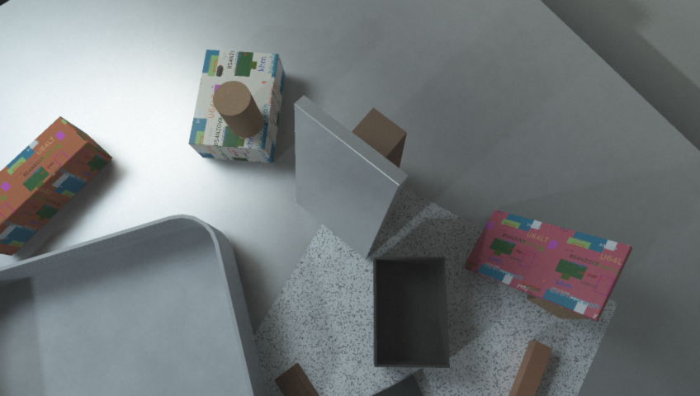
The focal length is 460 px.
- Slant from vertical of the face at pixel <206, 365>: 90°
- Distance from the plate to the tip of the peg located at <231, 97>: 6 centimetres
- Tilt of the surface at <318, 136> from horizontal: 78°
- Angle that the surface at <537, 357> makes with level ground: 0°
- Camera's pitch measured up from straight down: 15°
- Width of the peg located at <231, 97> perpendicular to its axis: 4 centimetres
